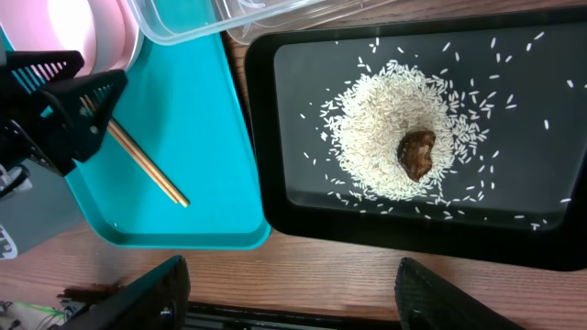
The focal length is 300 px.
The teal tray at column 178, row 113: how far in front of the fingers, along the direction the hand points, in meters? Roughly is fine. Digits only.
0.25

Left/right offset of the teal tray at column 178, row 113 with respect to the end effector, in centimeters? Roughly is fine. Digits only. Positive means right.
-13

